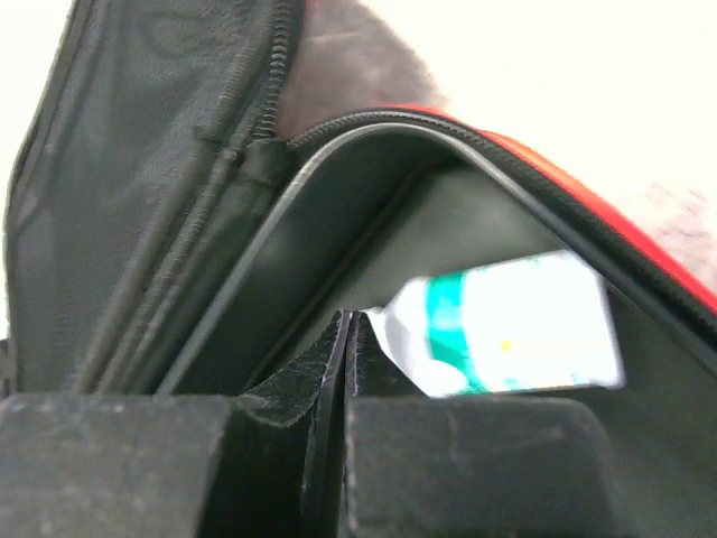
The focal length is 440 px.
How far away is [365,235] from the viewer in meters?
0.19

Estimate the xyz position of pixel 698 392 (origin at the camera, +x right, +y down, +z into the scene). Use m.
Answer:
(0.115, 0.044, 0.151)

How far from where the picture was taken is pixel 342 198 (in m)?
0.15

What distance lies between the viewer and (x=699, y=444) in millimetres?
153

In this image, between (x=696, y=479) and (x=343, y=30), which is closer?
(x=696, y=479)

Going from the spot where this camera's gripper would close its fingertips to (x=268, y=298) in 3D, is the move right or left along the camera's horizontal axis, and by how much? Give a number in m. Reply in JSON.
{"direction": "left", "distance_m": 0.032}

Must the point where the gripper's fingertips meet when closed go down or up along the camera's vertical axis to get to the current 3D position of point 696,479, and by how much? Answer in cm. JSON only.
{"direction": "down", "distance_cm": 5.8}

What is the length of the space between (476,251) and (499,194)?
2.4 centimetres

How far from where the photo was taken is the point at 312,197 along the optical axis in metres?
0.13

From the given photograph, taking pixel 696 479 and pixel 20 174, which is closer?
pixel 696 479

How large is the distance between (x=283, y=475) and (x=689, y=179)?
15.9 cm

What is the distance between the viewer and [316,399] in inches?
3.01

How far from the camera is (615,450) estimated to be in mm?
168

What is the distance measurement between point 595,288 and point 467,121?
8.4cm

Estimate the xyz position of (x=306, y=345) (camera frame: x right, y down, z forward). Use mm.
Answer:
(-30, 39, 218)

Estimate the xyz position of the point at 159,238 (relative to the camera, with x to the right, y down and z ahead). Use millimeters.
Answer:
(-64, -9, 135)

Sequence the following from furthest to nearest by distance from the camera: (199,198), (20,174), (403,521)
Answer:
(20,174), (199,198), (403,521)

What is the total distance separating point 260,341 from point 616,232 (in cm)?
14.9

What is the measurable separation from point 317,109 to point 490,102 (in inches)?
3.06

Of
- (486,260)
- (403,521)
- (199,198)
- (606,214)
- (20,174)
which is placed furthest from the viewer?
(20,174)

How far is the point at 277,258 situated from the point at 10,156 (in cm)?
28.9

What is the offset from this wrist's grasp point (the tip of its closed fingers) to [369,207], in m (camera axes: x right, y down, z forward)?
(0.006, -0.041, 0.022)

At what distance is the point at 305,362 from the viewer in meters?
0.10

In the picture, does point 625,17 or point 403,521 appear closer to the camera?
point 403,521

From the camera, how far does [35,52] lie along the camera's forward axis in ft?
0.92

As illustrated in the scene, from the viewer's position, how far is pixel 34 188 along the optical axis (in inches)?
11.86

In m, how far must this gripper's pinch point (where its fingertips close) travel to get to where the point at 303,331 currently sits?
0.07
